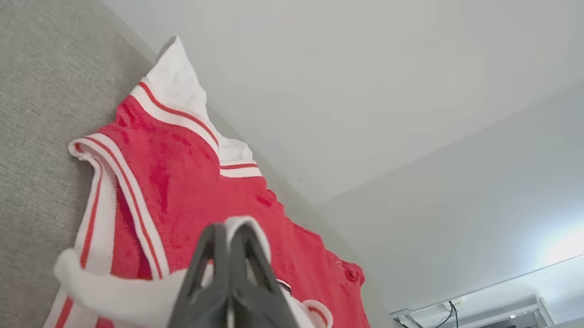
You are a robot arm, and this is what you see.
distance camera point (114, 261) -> It's 19.2 cm away.
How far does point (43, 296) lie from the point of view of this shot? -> The camera is 15.1 cm from point (43, 296).
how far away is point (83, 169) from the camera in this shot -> The camera is 20.2 cm from point (83, 169).
